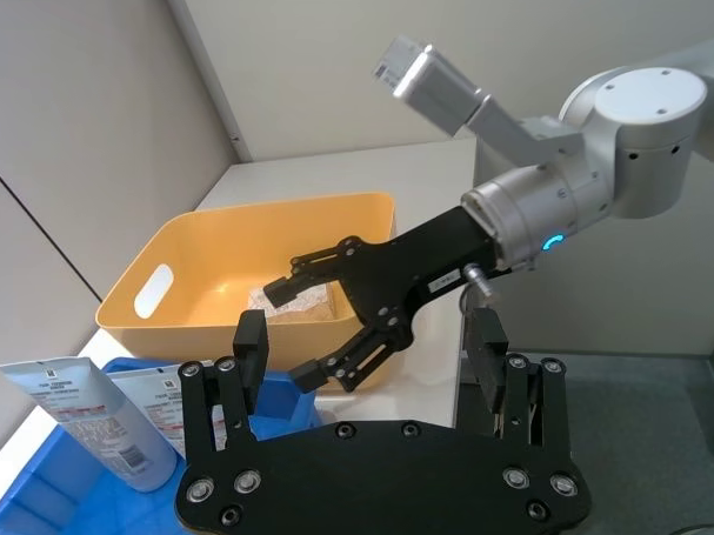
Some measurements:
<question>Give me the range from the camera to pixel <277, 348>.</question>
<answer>386 millimeters, roughly.</answer>
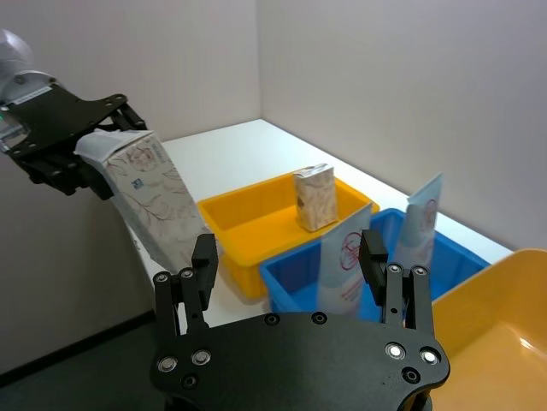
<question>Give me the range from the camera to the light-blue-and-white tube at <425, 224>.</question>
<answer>341 millimeters, roughly.</answer>
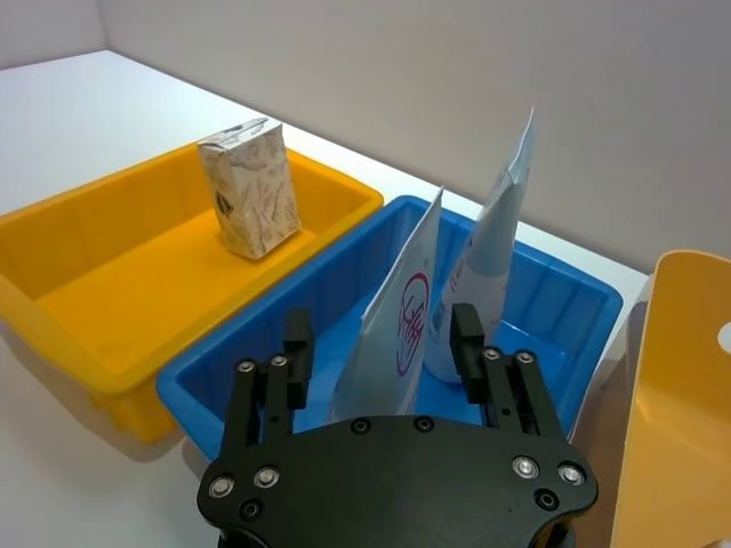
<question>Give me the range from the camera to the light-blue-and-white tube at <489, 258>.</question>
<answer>214 millimeters, roughly.</answer>
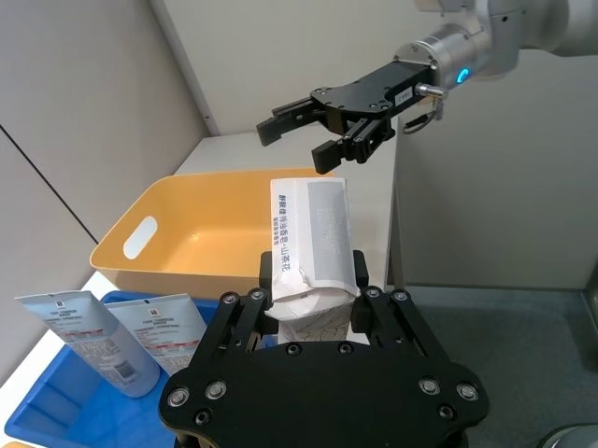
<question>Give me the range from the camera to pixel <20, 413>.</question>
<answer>346 millimeters, roughly.</answer>
